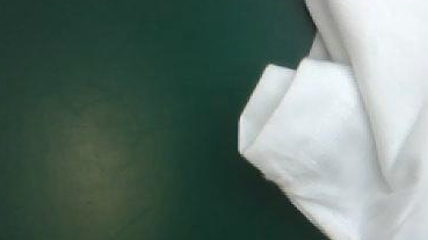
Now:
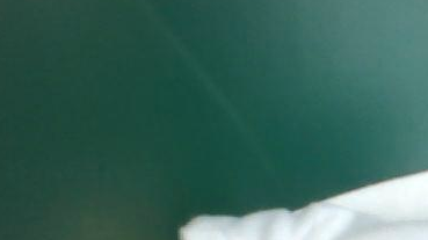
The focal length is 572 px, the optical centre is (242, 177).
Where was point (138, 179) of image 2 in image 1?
out of view
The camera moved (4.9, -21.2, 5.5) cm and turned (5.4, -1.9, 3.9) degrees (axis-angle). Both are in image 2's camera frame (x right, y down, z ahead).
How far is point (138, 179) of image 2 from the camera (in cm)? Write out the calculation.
Same point in image 1: out of view, so can't triangulate
Estimated depth ≈ 15.0 cm
